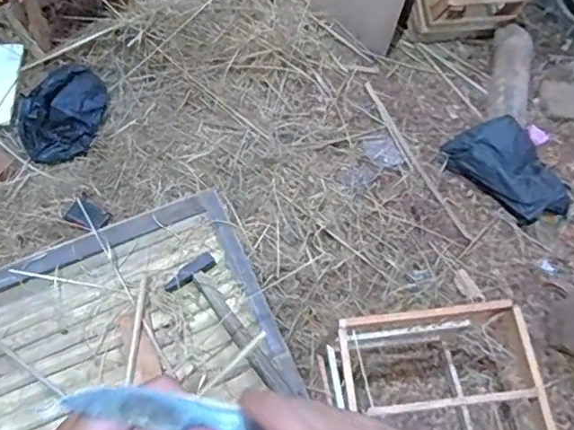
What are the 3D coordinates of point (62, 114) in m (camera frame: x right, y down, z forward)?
(-0.472, -0.211, 1.054)

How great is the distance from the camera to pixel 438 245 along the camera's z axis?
43.74 inches

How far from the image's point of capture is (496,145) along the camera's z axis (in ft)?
3.747

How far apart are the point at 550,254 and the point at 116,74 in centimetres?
97.6

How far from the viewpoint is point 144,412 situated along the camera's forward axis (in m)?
0.289

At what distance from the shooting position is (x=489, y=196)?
3.881 feet

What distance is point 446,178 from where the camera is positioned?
3.891ft

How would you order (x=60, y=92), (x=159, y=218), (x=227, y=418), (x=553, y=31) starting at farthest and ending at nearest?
(x=553, y=31) → (x=60, y=92) → (x=159, y=218) → (x=227, y=418)

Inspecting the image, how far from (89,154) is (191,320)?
0.609 meters

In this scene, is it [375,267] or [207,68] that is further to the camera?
[207,68]

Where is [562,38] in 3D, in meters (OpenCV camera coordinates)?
(0.650, -0.433, 1.415)

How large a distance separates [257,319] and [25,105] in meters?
0.761

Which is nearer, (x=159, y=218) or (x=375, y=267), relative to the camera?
(x=159, y=218)

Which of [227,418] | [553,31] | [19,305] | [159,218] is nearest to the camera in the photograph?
[227,418]

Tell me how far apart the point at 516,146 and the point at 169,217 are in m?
0.761

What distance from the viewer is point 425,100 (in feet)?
4.240

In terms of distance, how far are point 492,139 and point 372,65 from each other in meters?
0.332

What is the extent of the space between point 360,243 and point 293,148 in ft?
0.826

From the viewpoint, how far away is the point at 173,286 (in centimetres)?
64.4

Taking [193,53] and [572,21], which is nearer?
[193,53]

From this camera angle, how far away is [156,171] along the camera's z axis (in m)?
1.109

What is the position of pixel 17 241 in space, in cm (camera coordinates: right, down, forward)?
(-52.1, 5.0, 96.6)

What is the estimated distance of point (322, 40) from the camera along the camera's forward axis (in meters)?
1.269
